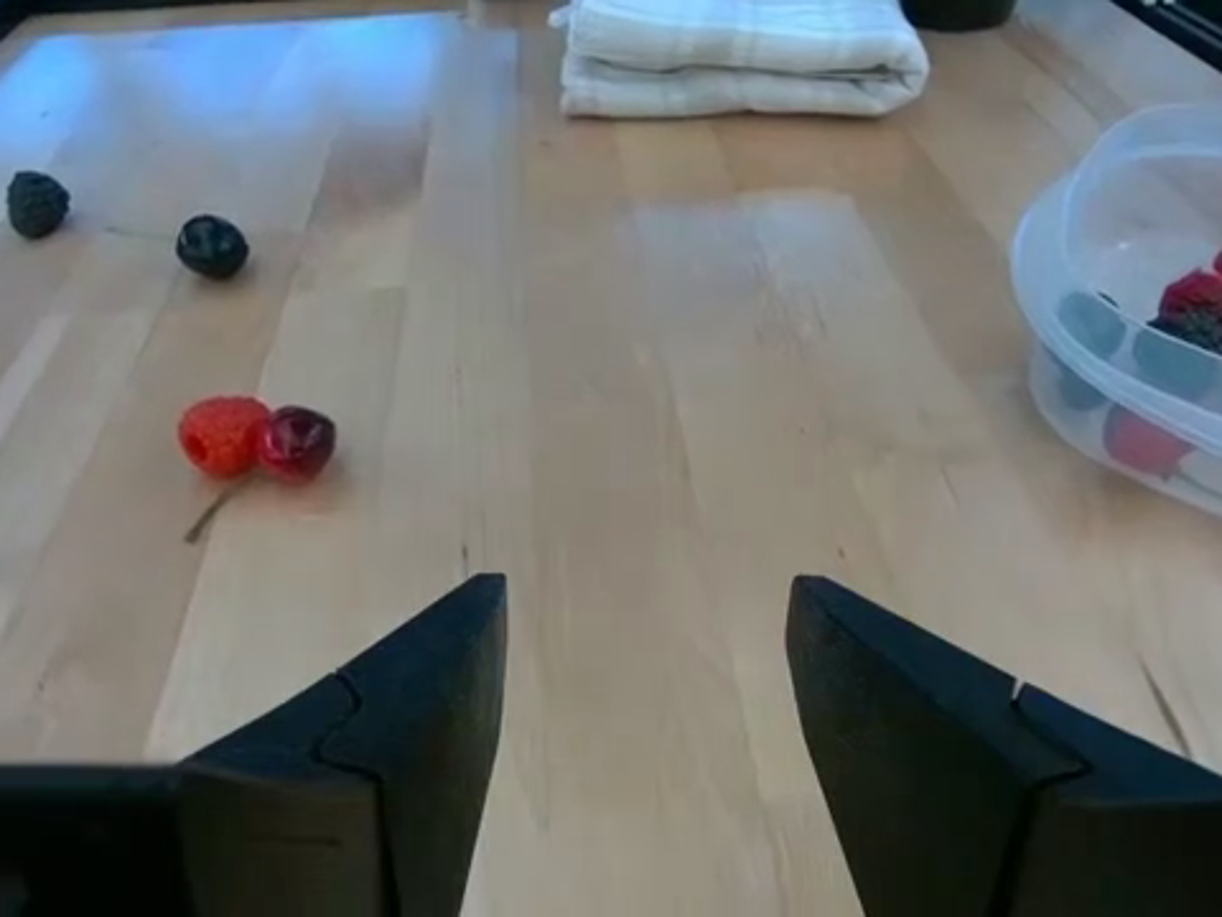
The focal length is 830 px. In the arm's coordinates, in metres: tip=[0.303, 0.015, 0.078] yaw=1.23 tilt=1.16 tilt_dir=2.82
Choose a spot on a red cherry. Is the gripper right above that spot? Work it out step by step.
Red cherry: at (301, 434)
Going straight down, the gripper lands at: (645, 864)
Gap right in the picture: about -0.093 m
Gap up in the picture: about 0.112 m
Picture right, in the arm's axes = (cos(yaw), sin(yaw)) = (cos(1.23), sin(1.23)) = (0.334, 0.942)
Picture up, in the arm's axes = (-sin(yaw), cos(yaw)) = (-0.942, 0.334)
Move = gap right * picture right + gap up * picture up = -0.093 * (0.334, 0.942) + 0.112 * (-0.942, 0.334) = (-0.137, -0.050) m
New position = tip + move = (0.303, 0.015) + (-0.137, -0.050) = (0.166, -0.035) m
Length of the move = sqrt((-0.137)^2 + (-0.050)^2) = 0.146 m
Lined up (within 0.02 m)? 0.146 >= 0.02, so no
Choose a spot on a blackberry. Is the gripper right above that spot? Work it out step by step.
Blackberry: at (36, 194)
Going straight down, the gripper lands at: (645, 864)
Gap right in the picture: about -0.241 m
Gap up in the picture: about 0.260 m
Picture right, in the arm's axes = (cos(yaw), sin(yaw)) = (cos(1.23), sin(1.23)) = (0.334, 0.942)
Picture up, in the arm's axes = (-sin(yaw), cos(yaw)) = (-0.942, 0.334)
Move = gap right * picture right + gap up * picture up = -0.241 * (0.334, 0.942) + 0.260 * (-0.942, 0.334) = (-0.325, -0.140) m
New position = tip + move = (0.303, 0.015) + (-0.325, -0.140) = (-0.022, -0.125) m
Length of the move = sqrt((-0.325)^2 + (-0.140)^2) = 0.354 m
Lined up (within 0.02 m)? 0.354 >= 0.02, so no
